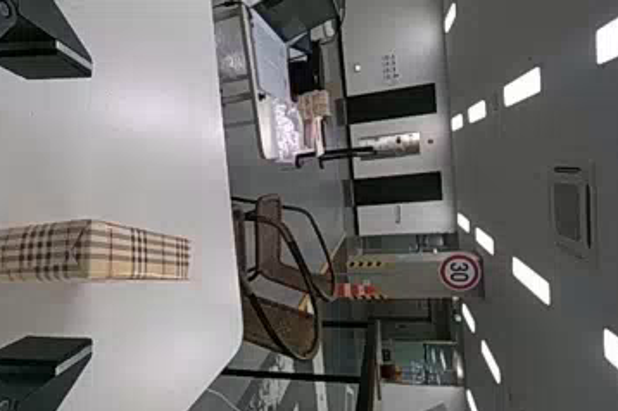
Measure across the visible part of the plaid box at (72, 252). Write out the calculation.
True size ~ 3.0 cm
Opposite edges: (71, 220), (73, 278)
Apparent size = sqrt((73 - 71)**2 + (278 - 220)**2) = 58 px
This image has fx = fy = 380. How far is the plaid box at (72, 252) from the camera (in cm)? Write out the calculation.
Distance = focal length * true size / apparent size = 380 * 3.0 / 58 = 19.7 cm
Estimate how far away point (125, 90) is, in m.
0.397
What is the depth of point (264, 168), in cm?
386.4
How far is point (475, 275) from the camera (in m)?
4.420
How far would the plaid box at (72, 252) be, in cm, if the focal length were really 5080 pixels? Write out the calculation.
Distance = focal length * true size / apparent size = 5080 * 3.0 / 58 = 262.8 cm
